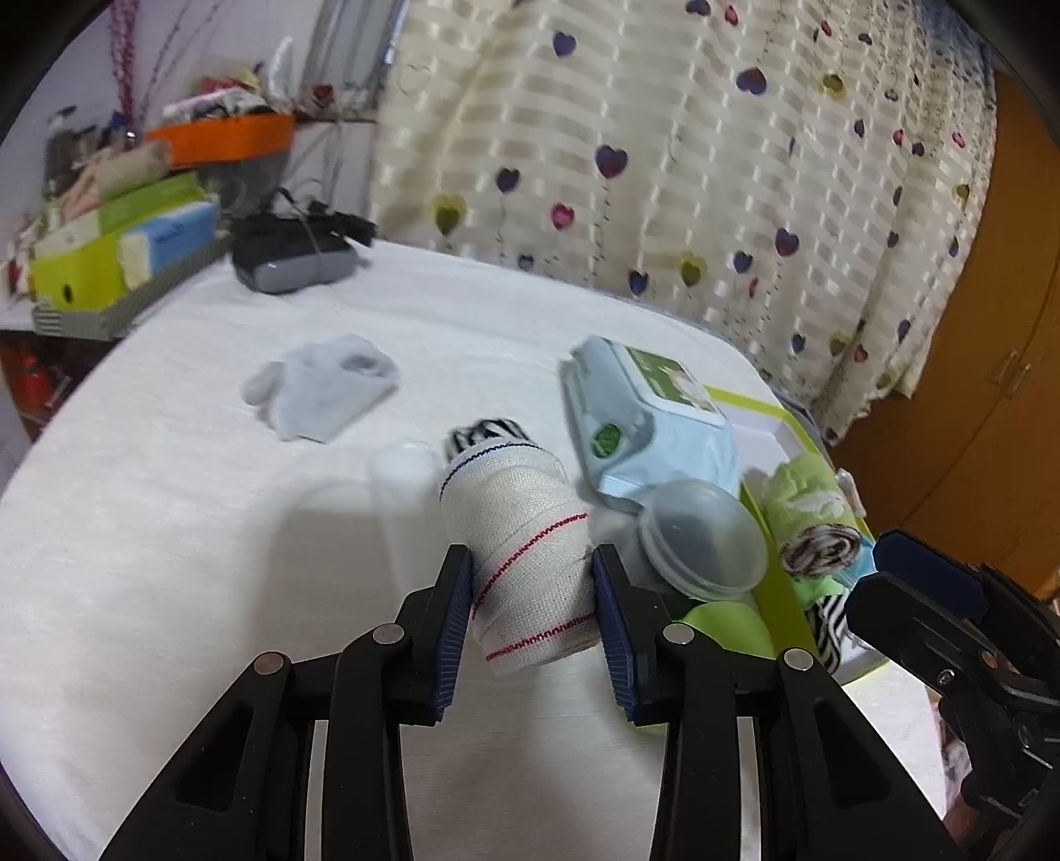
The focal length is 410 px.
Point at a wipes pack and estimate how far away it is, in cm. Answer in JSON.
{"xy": [649, 426], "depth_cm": 22.3}
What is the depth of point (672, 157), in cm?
51.3
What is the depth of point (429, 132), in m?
0.462
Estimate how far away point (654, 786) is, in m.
0.132
